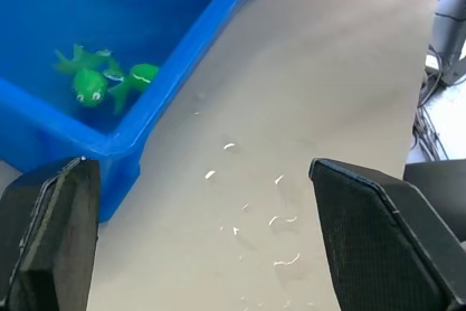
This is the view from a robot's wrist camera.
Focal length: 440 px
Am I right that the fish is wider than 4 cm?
No
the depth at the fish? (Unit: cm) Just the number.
20.2
